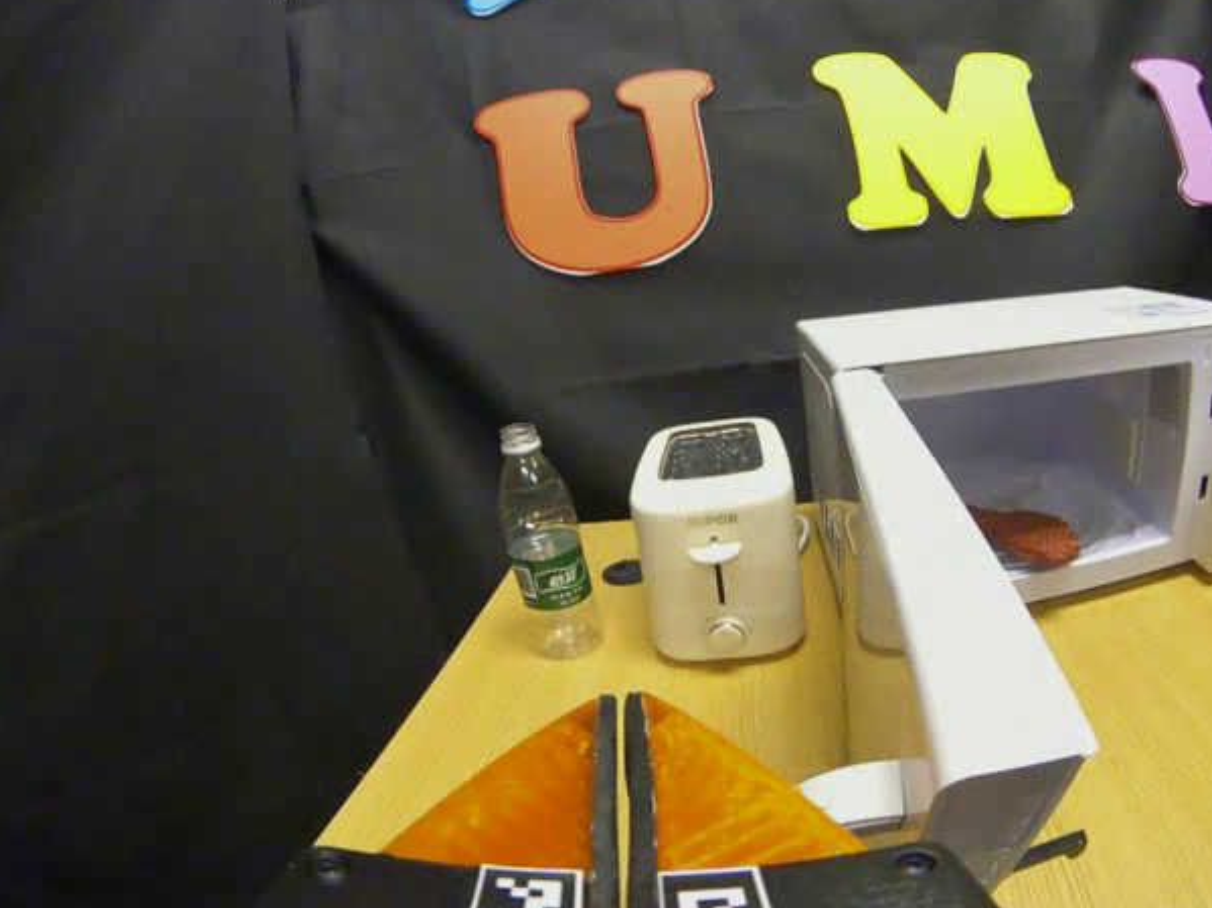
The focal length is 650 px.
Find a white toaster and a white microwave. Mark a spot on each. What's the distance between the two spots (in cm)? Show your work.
White toaster: pixel (717, 532), depth ≈ 42.5 cm
White microwave: pixel (1051, 431), depth ≈ 56.7 cm
Offset in the image plane ≈ 38.1 cm
Depth offset = 56.7 - 42.5 = 14.2 cm
Distance = √(offset in the image plane² + depth offset²) = √(38.1² + 14.2²) = 40.7 cm
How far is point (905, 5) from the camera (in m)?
0.682
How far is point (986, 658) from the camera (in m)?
0.109
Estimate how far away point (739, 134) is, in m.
0.742
